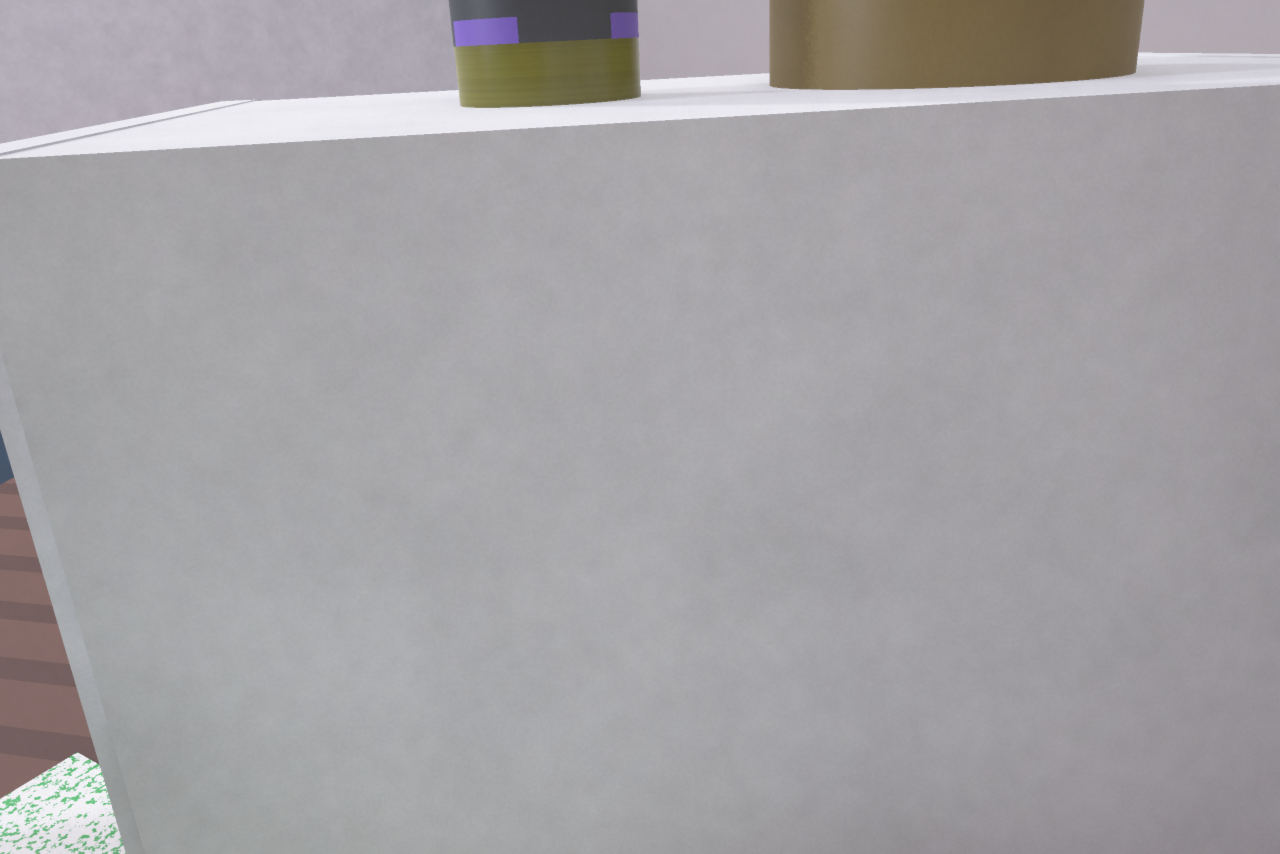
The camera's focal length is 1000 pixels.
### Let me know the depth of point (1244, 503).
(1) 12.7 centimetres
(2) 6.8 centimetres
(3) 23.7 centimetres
3

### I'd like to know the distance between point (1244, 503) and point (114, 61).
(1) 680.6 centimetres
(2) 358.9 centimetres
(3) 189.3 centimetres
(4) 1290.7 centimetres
2

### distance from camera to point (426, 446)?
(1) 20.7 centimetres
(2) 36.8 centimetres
1

